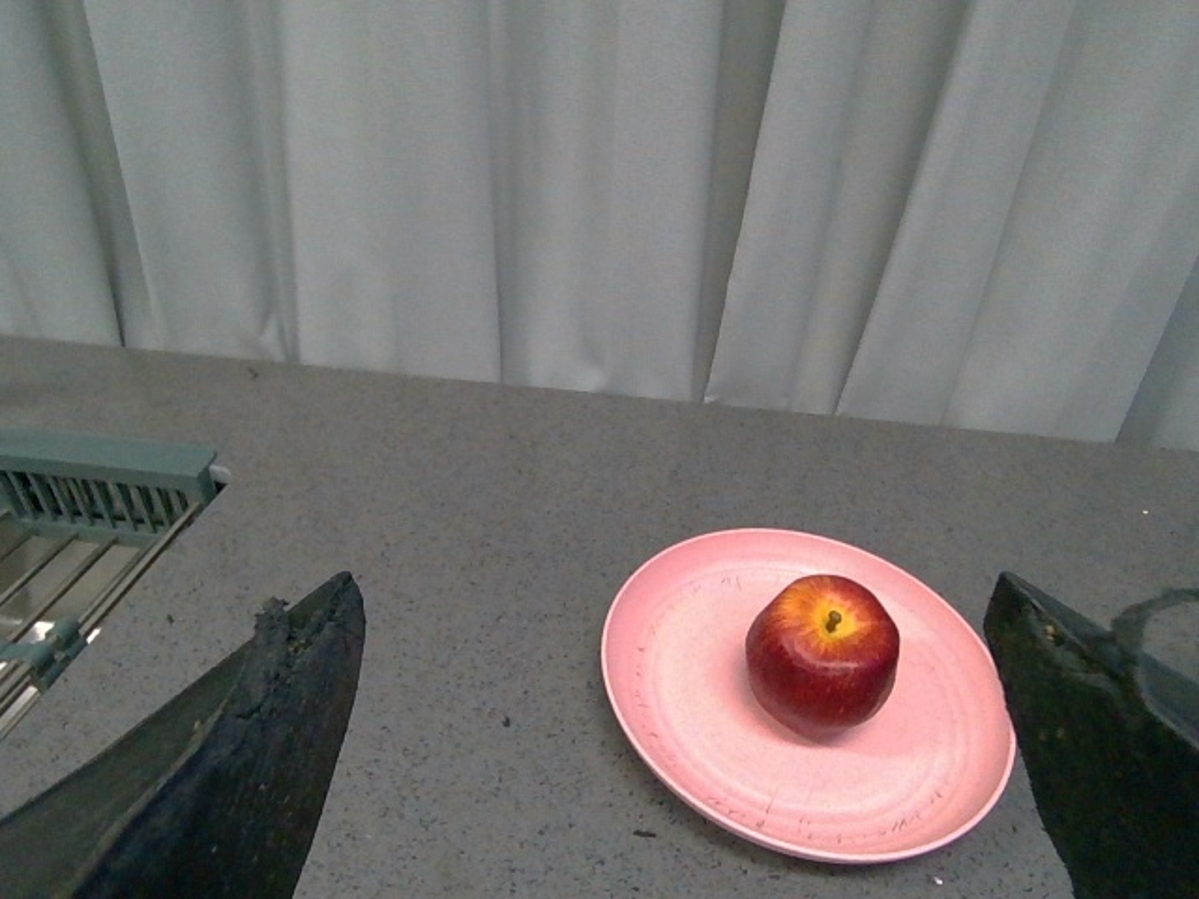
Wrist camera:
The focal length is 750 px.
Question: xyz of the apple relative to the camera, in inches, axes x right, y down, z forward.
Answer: 4.4, 3.7, 14.8

